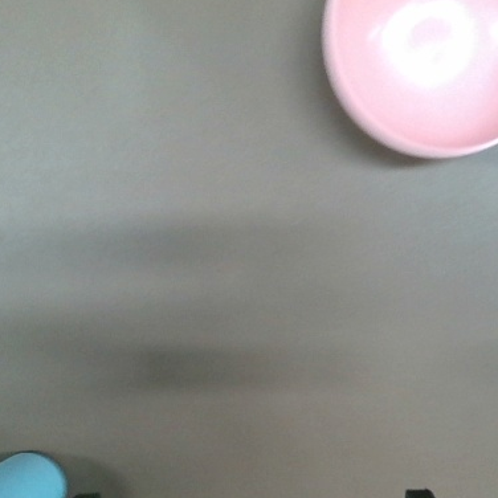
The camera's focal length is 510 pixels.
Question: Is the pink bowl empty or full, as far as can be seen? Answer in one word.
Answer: Empty

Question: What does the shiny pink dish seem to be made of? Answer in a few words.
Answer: Glossy plastic or ceramic

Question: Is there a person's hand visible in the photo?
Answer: No, there is no hand in view.

Question: How far forward, along the gripper's axis, is the pink bowl at <456, 64> from the tips of the jaws? Roughly is fine.
Answer: approximately 17 centimeters

